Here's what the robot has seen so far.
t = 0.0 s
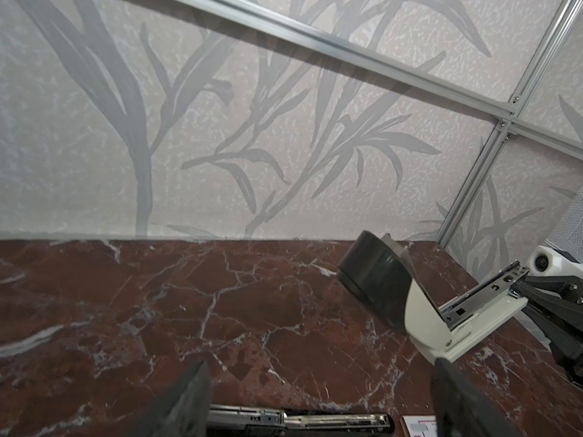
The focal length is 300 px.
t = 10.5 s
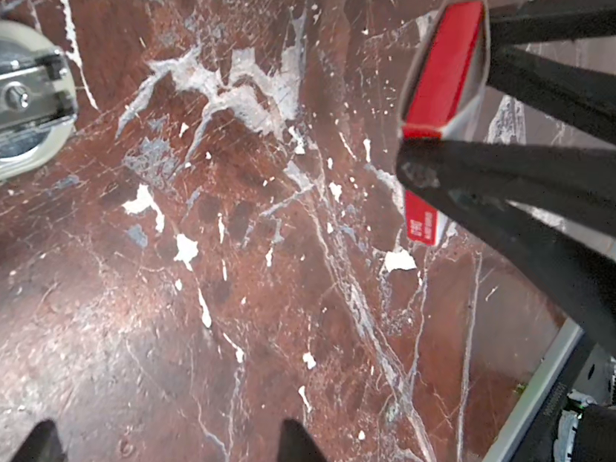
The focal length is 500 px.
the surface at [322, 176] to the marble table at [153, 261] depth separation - 6.1 cm
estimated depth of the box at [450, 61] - 13.6 cm
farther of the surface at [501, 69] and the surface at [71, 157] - the surface at [501, 69]
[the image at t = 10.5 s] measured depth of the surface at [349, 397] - 25.0 cm
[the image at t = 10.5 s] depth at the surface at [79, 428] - 14.4 cm
